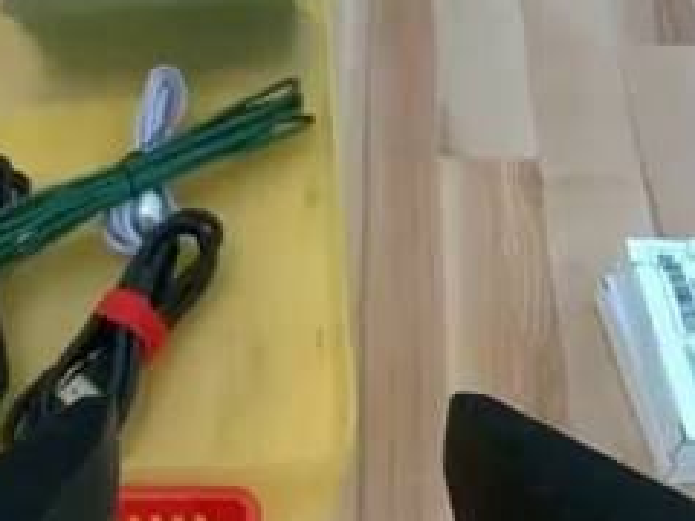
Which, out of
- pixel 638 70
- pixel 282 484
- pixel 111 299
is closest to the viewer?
pixel 282 484

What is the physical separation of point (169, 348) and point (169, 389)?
20 millimetres

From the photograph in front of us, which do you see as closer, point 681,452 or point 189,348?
point 681,452

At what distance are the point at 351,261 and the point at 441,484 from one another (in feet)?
0.360

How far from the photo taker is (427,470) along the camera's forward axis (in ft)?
1.161

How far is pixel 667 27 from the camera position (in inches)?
20.23

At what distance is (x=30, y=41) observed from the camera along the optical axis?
463 millimetres

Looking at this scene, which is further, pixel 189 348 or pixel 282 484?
pixel 189 348

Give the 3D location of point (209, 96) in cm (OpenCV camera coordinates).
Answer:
(-7.2, -8.4, 48.1)

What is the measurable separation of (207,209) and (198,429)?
0.382 feet

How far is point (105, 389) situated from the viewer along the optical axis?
349 millimetres

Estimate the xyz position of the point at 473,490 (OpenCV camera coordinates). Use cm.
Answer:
(1.3, 2.4, 10.0)

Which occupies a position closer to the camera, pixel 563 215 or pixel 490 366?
pixel 490 366

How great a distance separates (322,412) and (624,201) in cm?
17.0

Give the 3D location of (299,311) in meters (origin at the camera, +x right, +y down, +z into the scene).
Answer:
(-0.022, 0.022, 0.400)

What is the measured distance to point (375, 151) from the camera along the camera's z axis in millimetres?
460

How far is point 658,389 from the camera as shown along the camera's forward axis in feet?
1.133

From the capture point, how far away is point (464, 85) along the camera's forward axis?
0.490 m

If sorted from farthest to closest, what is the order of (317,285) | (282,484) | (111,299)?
(317,285), (111,299), (282,484)

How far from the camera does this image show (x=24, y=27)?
0.456m

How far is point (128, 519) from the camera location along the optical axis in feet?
0.948

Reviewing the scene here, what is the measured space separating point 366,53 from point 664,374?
0.243 metres

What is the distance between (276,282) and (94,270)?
8.3 centimetres
